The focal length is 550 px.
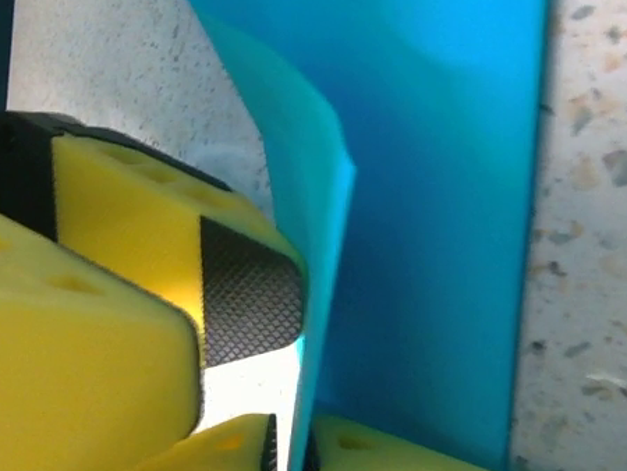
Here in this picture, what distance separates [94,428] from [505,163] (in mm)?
61

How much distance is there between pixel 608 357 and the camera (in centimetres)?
6.7

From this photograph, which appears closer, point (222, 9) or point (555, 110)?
point (555, 110)

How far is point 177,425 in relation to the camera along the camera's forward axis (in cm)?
6.1

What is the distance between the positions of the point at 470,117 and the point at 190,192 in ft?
0.18

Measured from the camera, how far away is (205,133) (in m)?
0.16

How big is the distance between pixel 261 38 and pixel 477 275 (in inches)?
3.24

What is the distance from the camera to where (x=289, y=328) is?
0.311ft

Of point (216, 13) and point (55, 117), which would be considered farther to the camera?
point (216, 13)

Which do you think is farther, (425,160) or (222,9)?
(222,9)

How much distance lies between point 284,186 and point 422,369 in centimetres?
5.2

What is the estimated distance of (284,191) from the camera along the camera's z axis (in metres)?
0.12

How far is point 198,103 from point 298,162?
2.59 inches

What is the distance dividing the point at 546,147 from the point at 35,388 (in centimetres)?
6.8

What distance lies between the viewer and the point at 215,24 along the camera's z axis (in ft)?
0.49

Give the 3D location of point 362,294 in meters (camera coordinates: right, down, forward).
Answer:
(0.009, 0.010, 0.097)

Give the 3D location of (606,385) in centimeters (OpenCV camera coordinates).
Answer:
(3.5, 1.8, 6.7)

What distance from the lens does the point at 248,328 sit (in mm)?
98

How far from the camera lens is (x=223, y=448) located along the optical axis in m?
0.07

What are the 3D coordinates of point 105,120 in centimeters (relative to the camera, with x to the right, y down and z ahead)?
(-9.6, -5.3, 24.7)

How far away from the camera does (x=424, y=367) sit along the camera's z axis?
3.38 inches

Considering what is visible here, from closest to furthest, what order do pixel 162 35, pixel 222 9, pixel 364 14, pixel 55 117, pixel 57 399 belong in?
pixel 57 399, pixel 364 14, pixel 55 117, pixel 222 9, pixel 162 35

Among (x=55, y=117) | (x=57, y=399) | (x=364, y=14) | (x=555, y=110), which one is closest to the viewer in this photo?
(x=57, y=399)
